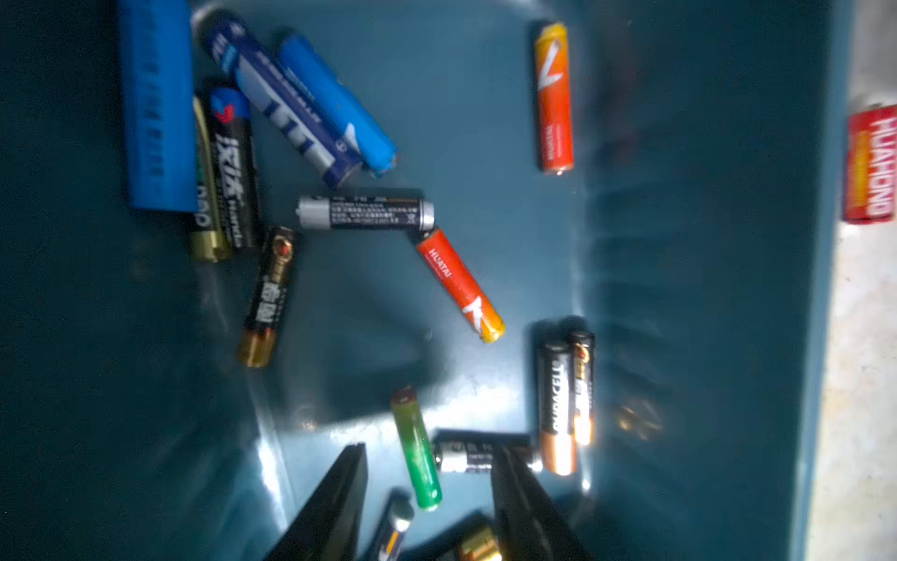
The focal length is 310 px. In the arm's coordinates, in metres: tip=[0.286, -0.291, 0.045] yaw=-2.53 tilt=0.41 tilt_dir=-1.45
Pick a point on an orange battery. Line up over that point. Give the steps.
Orange battery: pixel (437, 252)
Where the gripper would land: (425, 420)
Error right in the image ≈ 0.004 m
Error up in the image ≈ 0.058 m
Image right, in the arm's axes = (cos(yaw), sin(yaw)) = (cos(-2.53), sin(-2.53)) = (-0.819, -0.574)
Image up, in the arm's axes = (-sin(yaw), cos(yaw)) = (0.574, -0.819)
Move = error right * image right + error up * image up = 0.004 * (-0.819, -0.574) + 0.058 * (0.574, -0.819) = (0.030, -0.050) m
Target = tip + move = (0.286, -0.291) + (0.030, -0.050) = (0.316, -0.341) m
Length of the move = sqrt(0.030^2 + (-0.050)^2) = 0.058 m
Lined up before moving (within 0.02 m)? 0.058 >= 0.02, so no
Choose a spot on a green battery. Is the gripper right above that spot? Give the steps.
Green battery: pixel (406, 410)
Where the gripper would land: (425, 420)
Error right in the image ≈ -0.008 m
Error up in the image ≈ 0.004 m
Image right, in the arm's axes = (cos(yaw), sin(yaw)) = (cos(-2.53), sin(-2.53)) = (-0.819, -0.574)
Image up, in the arm's axes = (-sin(yaw), cos(yaw)) = (0.574, -0.819)
Move = error right * image right + error up * image up = -0.008 * (-0.819, -0.574) + 0.004 * (0.574, -0.819) = (0.009, 0.001) m
Target = tip + move = (0.286, -0.291) + (0.009, 0.001) = (0.295, -0.290) m
Length of the move = sqrt(0.009^2 + 0.001^2) = 0.009 m
Lined up (within 0.02 m)? 0.009 < 0.02, so yes
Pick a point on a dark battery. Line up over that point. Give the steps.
Dark battery: pixel (228, 104)
Where the gripper would land: (425, 420)
Error right in the image ≈ -0.057 m
Error up in the image ≈ 0.098 m
Image right, in the arm's axes = (cos(yaw), sin(yaw)) = (cos(-2.53), sin(-2.53)) = (-0.819, -0.574)
Image up, in the arm's axes = (-sin(yaw), cos(yaw)) = (0.574, -0.819)
Move = error right * image right + error up * image up = -0.057 * (-0.819, -0.574) + 0.098 * (0.574, -0.819) = (0.103, -0.048) m
Target = tip + move = (0.286, -0.291) + (0.103, -0.048) = (0.389, -0.339) m
Length of the move = sqrt(0.103^2 + (-0.048)^2) = 0.114 m
Lined up before moving (within 0.02 m)? 0.114 >= 0.02, so no
